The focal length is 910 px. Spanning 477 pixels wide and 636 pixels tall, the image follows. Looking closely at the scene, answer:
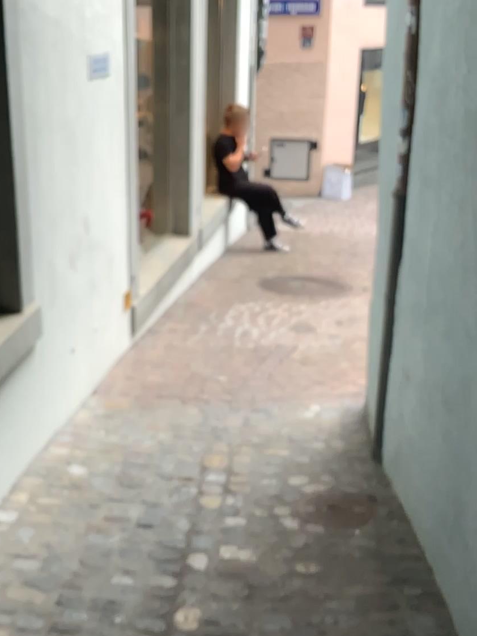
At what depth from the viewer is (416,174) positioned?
315 cm

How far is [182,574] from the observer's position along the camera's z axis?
294cm

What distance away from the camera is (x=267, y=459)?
387 centimetres

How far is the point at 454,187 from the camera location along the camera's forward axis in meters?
2.62

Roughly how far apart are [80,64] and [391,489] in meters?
2.41

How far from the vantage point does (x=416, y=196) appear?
3161 millimetres

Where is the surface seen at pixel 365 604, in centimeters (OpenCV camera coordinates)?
(38, 87, 278)

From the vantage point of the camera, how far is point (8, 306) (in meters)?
3.50

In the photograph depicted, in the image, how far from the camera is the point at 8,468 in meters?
3.50

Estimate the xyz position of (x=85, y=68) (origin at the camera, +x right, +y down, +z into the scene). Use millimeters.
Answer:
(-737, -1198, 4368)

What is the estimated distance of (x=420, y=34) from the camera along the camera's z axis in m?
3.03

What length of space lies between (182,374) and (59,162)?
1.42 m

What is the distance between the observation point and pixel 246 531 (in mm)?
3239

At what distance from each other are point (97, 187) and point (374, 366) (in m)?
1.81

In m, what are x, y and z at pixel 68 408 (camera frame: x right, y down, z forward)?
(-0.81, 0.43, 4.28)
